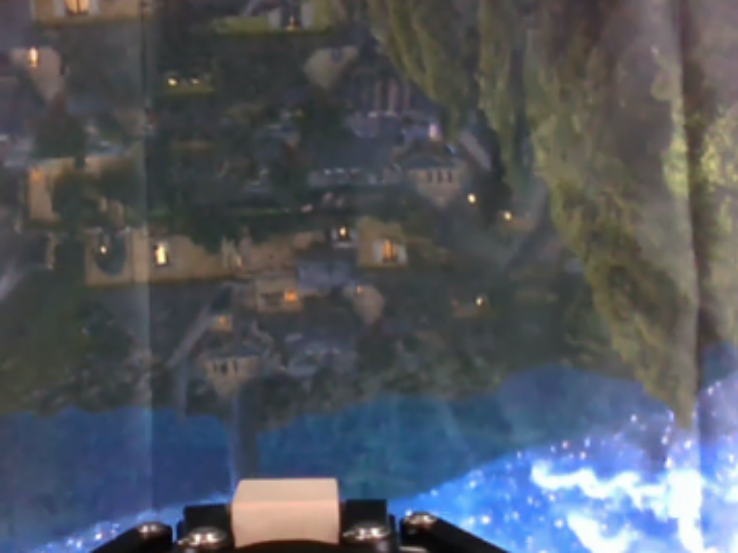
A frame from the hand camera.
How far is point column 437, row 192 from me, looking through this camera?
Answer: That's 355 mm.
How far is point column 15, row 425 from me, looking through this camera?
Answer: That's 342 mm.
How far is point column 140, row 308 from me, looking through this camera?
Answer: That's 346 mm.
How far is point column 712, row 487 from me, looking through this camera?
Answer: That's 366 mm.
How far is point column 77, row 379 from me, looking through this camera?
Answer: That's 344 mm.
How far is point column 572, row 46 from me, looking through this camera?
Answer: That's 360 mm.
